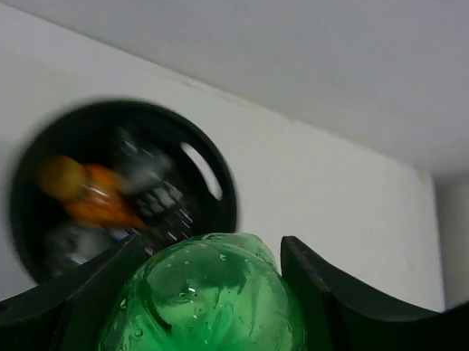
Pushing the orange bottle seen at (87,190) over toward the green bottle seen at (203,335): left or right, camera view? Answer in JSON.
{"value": "right"}
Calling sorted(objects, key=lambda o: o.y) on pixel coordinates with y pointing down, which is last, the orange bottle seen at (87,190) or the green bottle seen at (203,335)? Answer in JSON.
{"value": "the green bottle"}
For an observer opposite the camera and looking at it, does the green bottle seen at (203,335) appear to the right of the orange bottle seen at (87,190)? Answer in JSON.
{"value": "no"}
